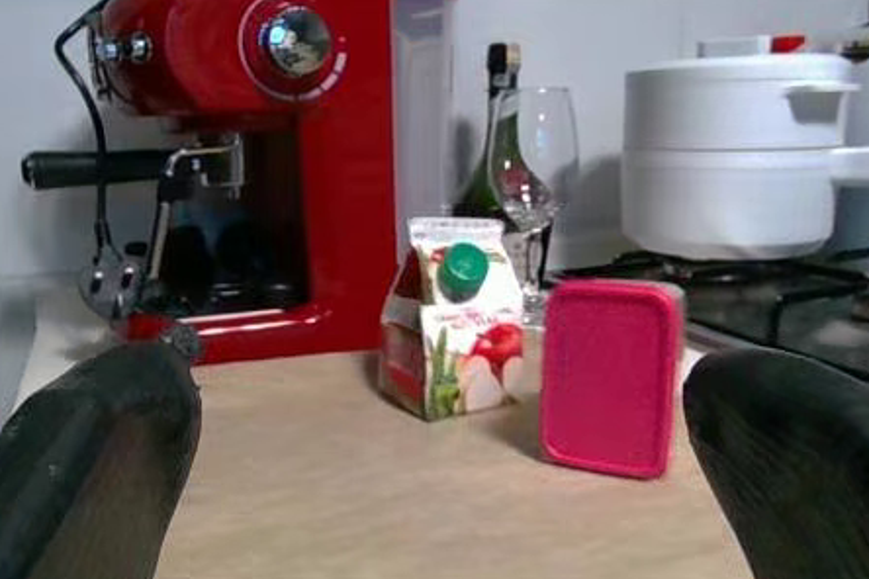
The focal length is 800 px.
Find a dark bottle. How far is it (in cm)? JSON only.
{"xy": [496, 141], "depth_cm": 75.0}
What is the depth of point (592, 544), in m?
0.33
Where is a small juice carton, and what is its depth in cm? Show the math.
Location: (441, 317)
Edges: (448, 414), (459, 219)
Apparent size = sqrt((459 - 448)^2 + (414 - 219)^2) = 195 px
True size ≈ 12.0 cm
Distance = focal length * true size / apparent size = 800 * 12.0 / 195 = 49.2 cm
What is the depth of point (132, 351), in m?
0.09
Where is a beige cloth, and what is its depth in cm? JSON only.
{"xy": [398, 552], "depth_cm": 32.8}
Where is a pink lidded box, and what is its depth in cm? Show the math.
Location: (611, 376)
Edges: (606, 475), (616, 279)
Apparent size = sqrt((616 - 606)^2 + (475 - 279)^2) = 196 px
True size ≈ 9.6 cm
Distance = focal length * true size / apparent size = 800 * 9.6 / 196 = 39.2 cm
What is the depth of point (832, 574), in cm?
7.2
